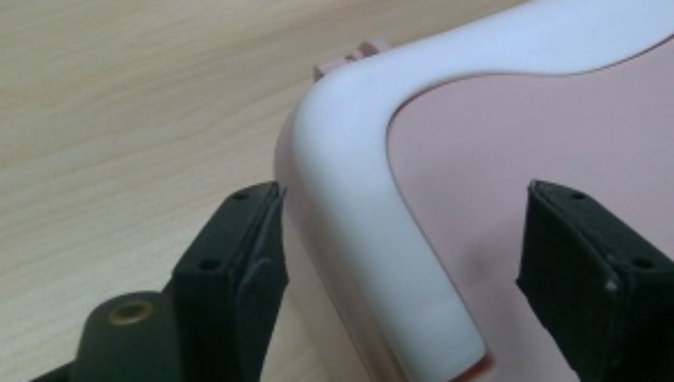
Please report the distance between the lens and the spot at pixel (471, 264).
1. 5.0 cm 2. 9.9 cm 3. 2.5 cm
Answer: 2
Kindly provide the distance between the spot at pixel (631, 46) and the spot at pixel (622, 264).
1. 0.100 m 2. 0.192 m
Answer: 1
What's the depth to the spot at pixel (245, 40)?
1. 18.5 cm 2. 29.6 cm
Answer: 2
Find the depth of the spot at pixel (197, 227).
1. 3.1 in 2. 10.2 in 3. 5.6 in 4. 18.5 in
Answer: 2
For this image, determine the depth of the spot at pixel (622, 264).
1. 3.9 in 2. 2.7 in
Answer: 2
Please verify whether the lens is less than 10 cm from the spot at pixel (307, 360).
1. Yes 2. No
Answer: 2
